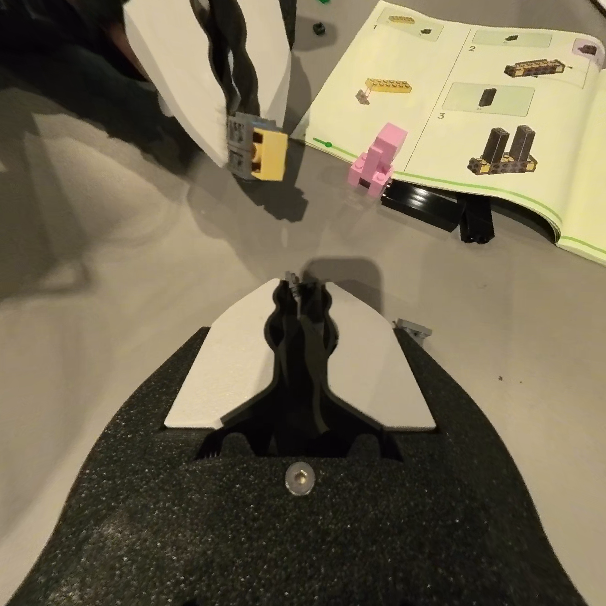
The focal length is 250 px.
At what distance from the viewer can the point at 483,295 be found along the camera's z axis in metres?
0.15

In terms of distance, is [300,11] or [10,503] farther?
[300,11]

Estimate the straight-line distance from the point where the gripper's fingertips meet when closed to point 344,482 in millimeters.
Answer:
105

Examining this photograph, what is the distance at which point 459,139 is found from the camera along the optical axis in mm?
175

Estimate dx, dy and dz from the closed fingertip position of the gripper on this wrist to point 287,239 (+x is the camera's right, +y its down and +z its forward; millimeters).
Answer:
(-10, -31, 18)

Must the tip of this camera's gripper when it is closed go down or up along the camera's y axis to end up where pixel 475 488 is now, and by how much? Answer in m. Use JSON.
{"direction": "down", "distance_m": 0.048}

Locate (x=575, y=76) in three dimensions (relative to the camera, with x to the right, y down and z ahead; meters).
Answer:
(0.193, -0.160, 0.180)

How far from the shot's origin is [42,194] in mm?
167

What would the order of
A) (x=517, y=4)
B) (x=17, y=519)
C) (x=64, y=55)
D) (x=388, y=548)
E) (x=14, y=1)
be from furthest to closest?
(x=517, y=4), (x=64, y=55), (x=14, y=1), (x=17, y=519), (x=388, y=548)

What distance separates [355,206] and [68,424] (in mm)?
204

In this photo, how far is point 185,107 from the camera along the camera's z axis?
0.10m

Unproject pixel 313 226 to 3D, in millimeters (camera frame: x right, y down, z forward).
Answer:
(7, -49, 164)

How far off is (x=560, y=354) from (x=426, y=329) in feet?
0.26

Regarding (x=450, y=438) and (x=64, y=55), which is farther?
(x=64, y=55)

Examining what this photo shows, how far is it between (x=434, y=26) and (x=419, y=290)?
0.794ft

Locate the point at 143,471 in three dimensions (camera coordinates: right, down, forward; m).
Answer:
(-0.034, 0.036, 0.054)

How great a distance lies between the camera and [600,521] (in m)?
0.12

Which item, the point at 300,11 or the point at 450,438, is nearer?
the point at 450,438

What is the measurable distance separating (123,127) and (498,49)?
0.965ft

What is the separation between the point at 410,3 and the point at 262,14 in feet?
0.71

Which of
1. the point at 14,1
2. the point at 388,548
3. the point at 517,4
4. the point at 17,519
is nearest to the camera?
the point at 388,548

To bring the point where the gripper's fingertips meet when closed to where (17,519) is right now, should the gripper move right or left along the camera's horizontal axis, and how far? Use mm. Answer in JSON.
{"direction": "left", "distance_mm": 133}

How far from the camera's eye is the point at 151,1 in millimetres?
91

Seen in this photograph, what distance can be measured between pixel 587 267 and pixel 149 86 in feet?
1.08

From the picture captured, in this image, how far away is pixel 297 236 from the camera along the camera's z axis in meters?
0.16

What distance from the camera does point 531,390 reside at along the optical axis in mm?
138

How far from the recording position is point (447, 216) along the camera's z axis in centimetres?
15.8
